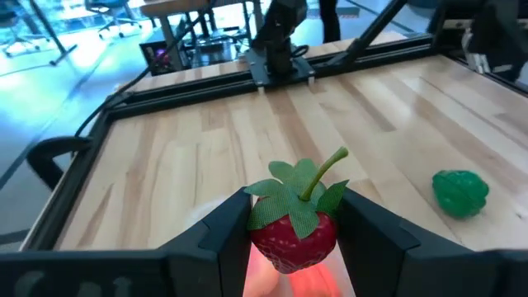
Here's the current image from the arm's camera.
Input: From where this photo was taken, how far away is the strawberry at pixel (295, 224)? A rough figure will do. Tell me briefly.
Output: Estimated at 9 cm.
